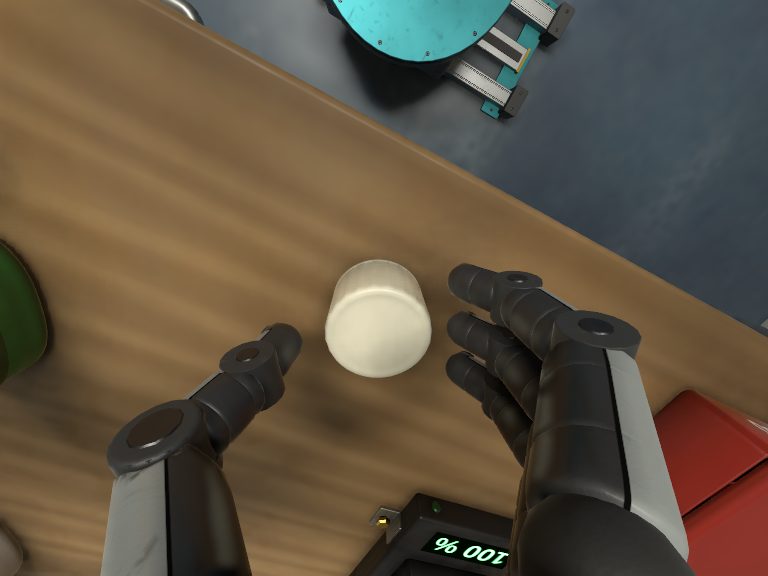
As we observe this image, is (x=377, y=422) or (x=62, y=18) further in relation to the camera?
(x=377, y=422)

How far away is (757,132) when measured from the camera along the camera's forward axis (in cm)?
94.0

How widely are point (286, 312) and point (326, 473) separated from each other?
14.0 centimetres

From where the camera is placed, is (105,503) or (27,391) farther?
(105,503)

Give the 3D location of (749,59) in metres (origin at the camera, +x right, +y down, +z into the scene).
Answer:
(1.083, -0.677, 0.859)

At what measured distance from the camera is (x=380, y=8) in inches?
23.41

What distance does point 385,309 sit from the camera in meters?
0.125

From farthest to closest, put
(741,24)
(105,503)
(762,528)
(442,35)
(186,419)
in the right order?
(741,24) > (442,35) > (105,503) > (762,528) > (186,419)

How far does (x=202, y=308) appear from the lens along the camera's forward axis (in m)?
0.161

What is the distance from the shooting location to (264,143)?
129 millimetres

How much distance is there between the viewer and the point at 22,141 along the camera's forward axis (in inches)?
4.97

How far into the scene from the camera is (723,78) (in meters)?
0.876

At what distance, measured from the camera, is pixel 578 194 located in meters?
1.002

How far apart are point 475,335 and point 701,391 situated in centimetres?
20.4

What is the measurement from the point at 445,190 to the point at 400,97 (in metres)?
0.900

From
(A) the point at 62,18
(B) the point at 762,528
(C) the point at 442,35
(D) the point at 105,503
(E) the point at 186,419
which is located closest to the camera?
(E) the point at 186,419

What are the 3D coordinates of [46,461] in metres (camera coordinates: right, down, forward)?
(-0.241, 0.124, 0.207)

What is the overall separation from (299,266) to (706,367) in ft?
0.874

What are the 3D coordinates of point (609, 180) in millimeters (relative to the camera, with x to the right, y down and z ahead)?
(767, -366, 986)

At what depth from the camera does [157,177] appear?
13.4cm

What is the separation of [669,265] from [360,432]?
1.460 metres

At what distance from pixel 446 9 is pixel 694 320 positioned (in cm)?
73.3

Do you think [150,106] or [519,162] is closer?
[150,106]
